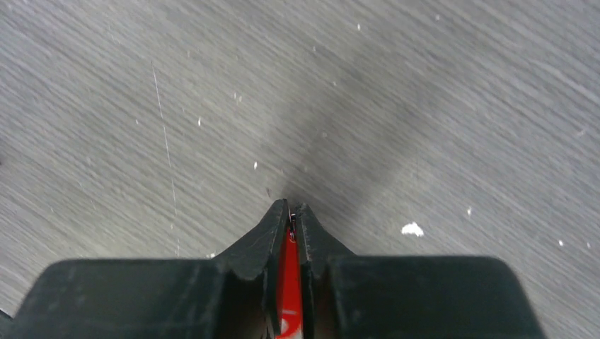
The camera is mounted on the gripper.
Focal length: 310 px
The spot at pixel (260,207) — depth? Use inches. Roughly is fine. 6
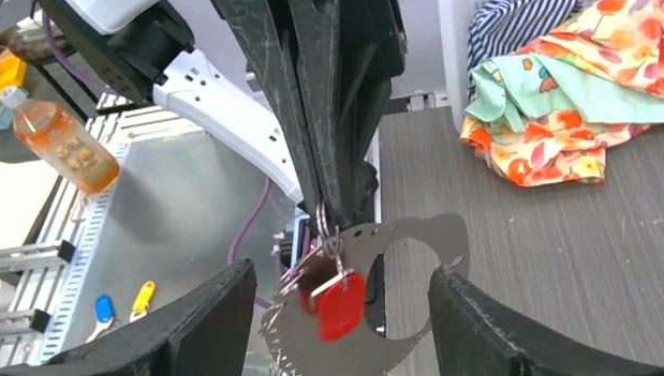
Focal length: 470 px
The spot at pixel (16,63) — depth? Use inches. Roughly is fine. 104
